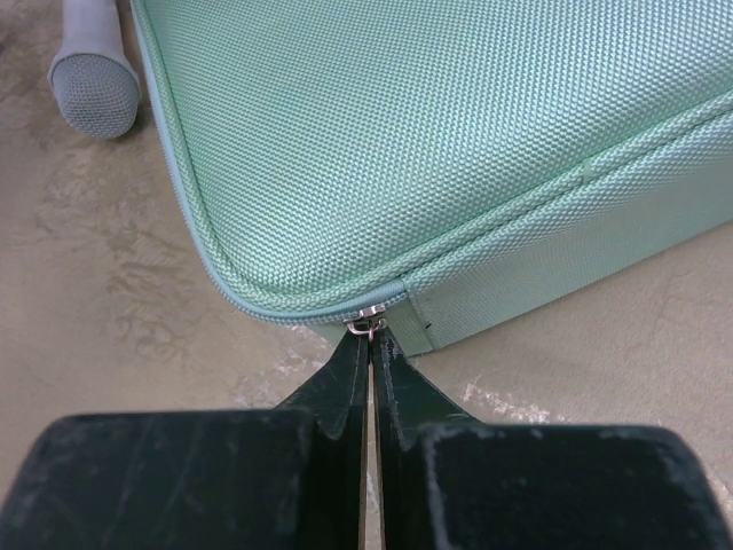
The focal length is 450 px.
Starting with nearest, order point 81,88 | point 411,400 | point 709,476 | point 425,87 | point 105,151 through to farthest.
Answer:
point 411,400, point 425,87, point 709,476, point 81,88, point 105,151

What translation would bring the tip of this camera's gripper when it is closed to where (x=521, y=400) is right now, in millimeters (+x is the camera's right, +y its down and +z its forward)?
(62, 31, 37)

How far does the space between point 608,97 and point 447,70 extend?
0.04m

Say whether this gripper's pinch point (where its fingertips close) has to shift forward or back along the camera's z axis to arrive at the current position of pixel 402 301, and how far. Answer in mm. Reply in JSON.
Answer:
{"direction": "back", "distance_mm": 30}

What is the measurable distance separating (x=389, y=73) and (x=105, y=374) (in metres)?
0.21

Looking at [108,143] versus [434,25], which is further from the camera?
[108,143]

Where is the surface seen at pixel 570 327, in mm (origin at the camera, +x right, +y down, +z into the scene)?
(84, 19, 192)

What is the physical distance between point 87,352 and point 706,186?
28.8 centimetres

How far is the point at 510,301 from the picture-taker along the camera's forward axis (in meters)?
0.16

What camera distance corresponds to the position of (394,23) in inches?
5.28

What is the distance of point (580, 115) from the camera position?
0.11m

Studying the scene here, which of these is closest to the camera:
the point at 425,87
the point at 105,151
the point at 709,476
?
the point at 425,87

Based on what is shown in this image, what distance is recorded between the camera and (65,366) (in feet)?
0.81

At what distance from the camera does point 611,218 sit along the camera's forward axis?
0.421ft

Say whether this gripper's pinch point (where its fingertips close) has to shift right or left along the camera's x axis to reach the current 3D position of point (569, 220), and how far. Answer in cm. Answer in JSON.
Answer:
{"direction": "right", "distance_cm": 5.0}

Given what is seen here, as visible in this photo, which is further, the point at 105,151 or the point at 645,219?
the point at 105,151

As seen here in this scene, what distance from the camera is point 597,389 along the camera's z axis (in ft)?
0.60

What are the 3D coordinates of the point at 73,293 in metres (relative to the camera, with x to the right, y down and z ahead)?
(-0.177, 0.007, 0.261)

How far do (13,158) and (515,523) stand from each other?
40.5 cm

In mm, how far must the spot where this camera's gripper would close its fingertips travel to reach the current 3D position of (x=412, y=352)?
33

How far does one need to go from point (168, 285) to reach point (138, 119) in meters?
0.13

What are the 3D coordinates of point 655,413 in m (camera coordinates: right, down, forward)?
(0.109, 0.051, 0.174)

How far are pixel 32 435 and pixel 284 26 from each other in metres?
0.24

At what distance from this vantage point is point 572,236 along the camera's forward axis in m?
0.13

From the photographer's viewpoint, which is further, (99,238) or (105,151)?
(105,151)

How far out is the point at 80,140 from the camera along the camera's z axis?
30.5 cm

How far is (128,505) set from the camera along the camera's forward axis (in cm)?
3.0
